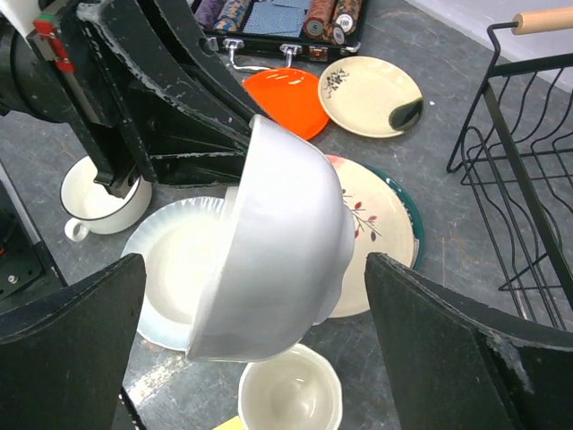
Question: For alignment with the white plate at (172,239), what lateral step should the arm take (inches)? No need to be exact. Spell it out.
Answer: left: four inches

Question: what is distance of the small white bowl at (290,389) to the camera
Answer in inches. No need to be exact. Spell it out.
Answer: fifteen inches

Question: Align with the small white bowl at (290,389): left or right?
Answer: right

